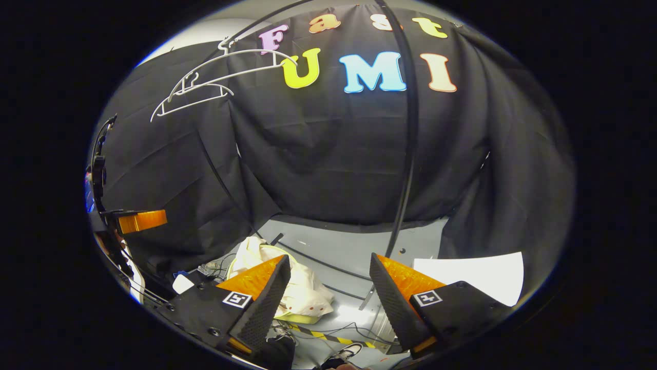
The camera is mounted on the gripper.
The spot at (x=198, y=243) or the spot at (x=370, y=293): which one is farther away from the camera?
spot at (x=198, y=243)
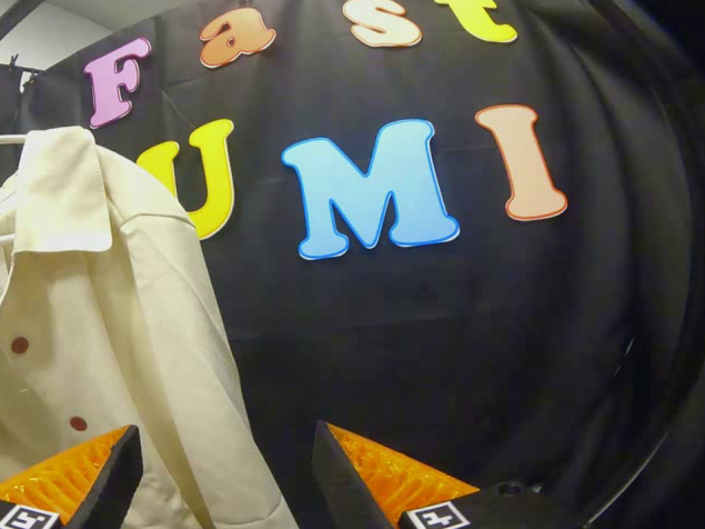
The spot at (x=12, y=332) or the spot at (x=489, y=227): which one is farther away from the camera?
spot at (x=489, y=227)
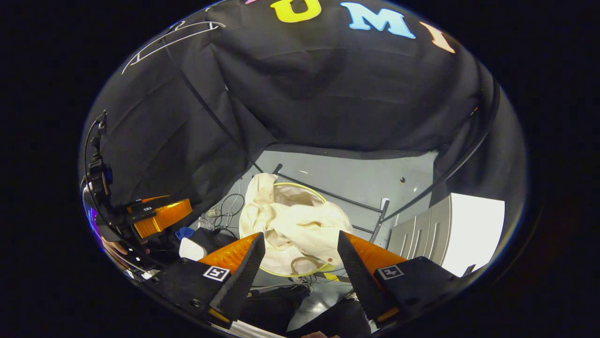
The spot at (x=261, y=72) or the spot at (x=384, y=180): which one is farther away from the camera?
spot at (x=384, y=180)
